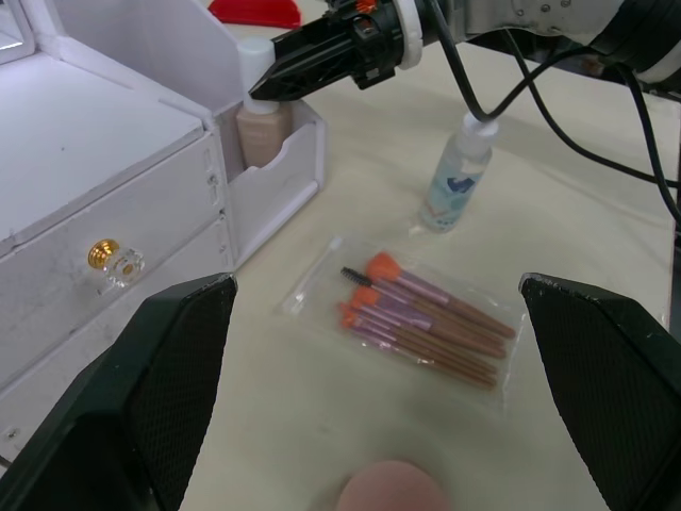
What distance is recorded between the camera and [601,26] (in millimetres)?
237

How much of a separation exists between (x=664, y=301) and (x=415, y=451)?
22.7 centimetres

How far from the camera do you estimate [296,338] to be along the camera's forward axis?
26.3 cm

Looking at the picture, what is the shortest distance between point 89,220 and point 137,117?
0.210 ft

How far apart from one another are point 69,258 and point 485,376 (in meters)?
0.225

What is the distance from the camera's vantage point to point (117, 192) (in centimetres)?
17.7

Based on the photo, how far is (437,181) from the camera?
0.312 meters

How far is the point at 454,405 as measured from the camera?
239mm

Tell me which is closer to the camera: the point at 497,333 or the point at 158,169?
the point at 158,169

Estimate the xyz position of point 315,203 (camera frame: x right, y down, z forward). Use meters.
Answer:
(-0.020, -0.040, 0.354)

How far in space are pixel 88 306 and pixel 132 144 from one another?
7.5 centimetres

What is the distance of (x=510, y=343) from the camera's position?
269 mm

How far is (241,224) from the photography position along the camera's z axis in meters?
0.280

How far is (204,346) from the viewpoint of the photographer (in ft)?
0.258

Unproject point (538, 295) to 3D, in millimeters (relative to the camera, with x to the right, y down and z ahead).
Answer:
(45, 10, 94)

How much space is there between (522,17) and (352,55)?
0.343ft

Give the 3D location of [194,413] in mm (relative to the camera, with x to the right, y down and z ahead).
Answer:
(-25, 28, 73)

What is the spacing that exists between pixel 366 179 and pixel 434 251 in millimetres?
100

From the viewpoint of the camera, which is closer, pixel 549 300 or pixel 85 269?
pixel 549 300

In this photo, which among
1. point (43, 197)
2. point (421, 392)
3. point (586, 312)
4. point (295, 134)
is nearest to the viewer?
point (586, 312)

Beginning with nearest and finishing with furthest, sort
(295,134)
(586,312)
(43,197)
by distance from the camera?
(586,312), (43,197), (295,134)

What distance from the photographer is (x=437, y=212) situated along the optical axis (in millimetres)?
326

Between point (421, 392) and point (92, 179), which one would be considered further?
point (421, 392)
